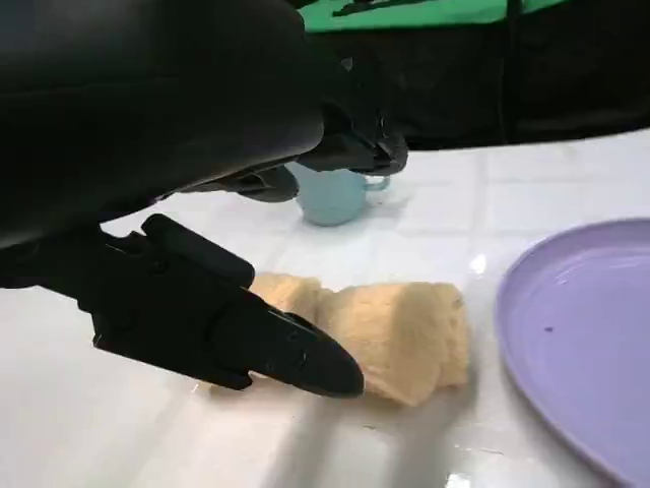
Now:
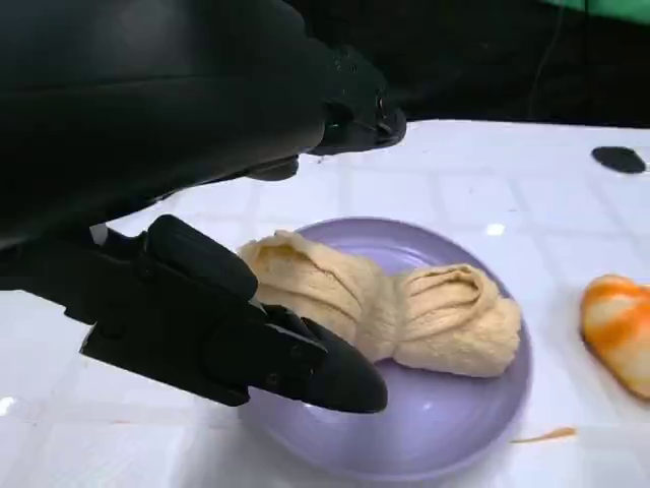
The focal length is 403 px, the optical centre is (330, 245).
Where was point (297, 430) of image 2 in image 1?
[604, 467]
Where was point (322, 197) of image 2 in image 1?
[557, 209]
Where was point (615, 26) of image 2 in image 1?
out of view
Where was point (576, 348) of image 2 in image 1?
out of view
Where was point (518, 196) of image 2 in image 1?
out of view
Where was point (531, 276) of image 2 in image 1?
out of view
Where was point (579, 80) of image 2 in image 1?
out of view
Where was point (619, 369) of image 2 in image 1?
out of view
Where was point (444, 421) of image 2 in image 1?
out of view
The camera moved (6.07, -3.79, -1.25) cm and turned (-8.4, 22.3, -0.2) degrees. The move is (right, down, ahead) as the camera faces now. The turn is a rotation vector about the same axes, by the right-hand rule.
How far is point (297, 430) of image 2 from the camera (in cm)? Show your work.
Match in image 1: (604, 467)
Lens distortion: small
With the camera's turn undone = (604, 467) rotated by (8.4, -22.3, 0.2) degrees = (405, 369)
Parallax in x = 405 - 297 = 108 px
Pixels from centre = 405 - 330 = 75 px
Depth = (focal length * move right - pixels from centre * move ahead) / parallax = (403 * 6.07 - 75 * (-1.25)) / 108 = (2446.21 - (-93.75)) / 108 = 2539.96 / 108 = 23.5 cm
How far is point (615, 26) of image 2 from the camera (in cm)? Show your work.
Match in image 1: out of view, so can't triangulate
Depth: about 66.3 cm
